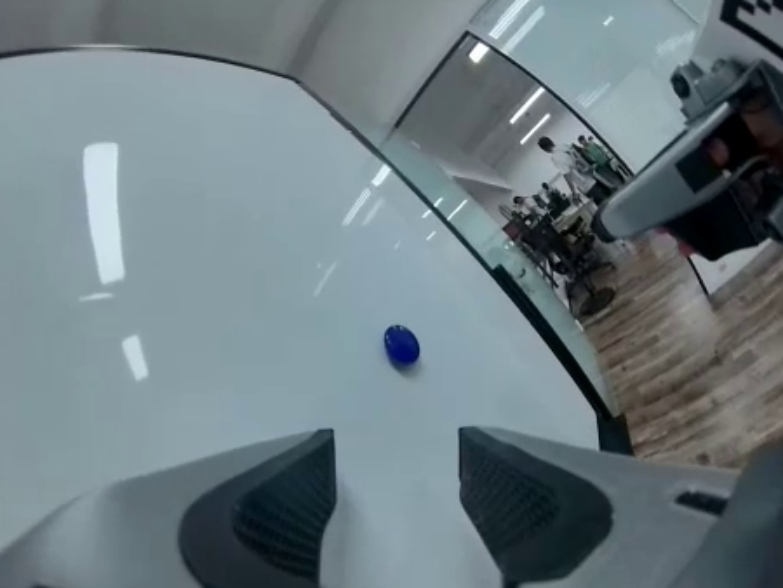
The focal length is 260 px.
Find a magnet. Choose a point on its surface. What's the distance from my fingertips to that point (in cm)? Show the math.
Where the fingertips would meet: pixel (417, 427), depth: about 11.0 cm
Magnet: pixel (401, 345), depth: about 18.0 cm
Forward = object depth - fingertip depth = 18.0 - 11.0 = 7.0 cm
Right of the fingertips: about -0.7 cm
Down from the fingertips: about -2.7 cm
Straight-line distance = sqrt(forward^2 + right^2 + down^2) = sqrt(7.0^2 + (-0.7)^2 + (-2.7)^2) = 7.5 cm
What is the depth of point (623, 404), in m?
1.20
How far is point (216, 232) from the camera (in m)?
0.15
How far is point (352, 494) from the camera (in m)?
0.11
